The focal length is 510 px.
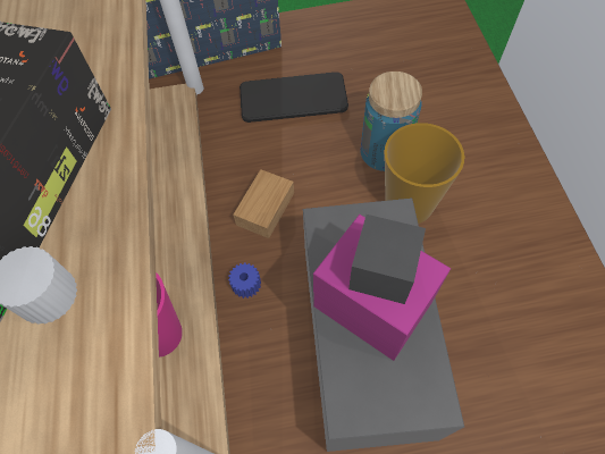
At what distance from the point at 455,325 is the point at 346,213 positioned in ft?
0.562

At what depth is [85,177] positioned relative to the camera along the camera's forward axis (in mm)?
334

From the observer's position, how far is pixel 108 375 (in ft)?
0.892

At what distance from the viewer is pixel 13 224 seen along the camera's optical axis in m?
0.283

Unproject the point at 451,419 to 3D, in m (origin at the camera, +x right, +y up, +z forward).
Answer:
(0.117, -0.151, 0.400)

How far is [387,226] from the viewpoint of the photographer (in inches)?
13.87

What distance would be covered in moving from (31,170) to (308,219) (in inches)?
10.12

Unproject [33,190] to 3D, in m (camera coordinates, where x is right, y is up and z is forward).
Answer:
(-0.156, 0.021, 0.295)

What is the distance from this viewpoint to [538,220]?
1.947 ft

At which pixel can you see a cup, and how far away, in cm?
(421, 165), 58.8 cm

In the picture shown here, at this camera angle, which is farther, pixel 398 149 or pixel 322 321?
pixel 398 149

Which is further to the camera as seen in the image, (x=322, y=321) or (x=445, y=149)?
(x=445, y=149)

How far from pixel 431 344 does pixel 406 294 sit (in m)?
0.100

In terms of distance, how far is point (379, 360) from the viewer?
424 mm

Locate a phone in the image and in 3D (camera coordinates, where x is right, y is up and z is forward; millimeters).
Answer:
(293, 97), at (-12, 172, 684)

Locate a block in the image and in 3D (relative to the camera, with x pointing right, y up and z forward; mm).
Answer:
[386,259], at (56, -22, 341)

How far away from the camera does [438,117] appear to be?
67.0 centimetres

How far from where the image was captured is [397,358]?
42.4cm

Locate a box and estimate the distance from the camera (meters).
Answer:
(369,310), 0.368 meters

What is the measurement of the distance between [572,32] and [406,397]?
0.631 metres
